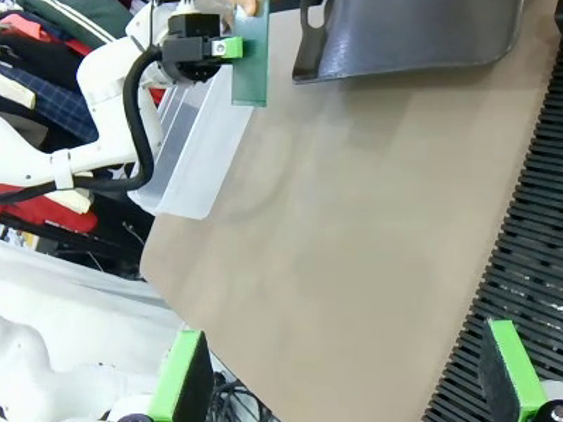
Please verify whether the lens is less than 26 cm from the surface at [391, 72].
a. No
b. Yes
a. No

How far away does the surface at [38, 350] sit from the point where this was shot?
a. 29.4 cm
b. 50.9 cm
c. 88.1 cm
c. 88.1 cm

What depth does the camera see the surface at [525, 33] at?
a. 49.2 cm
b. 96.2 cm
a. 49.2 cm

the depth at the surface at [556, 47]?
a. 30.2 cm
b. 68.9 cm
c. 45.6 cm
c. 45.6 cm

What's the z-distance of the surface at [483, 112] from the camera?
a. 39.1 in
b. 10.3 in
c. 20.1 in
c. 20.1 in

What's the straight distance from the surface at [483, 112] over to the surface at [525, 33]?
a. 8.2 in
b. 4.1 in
b. 4.1 in

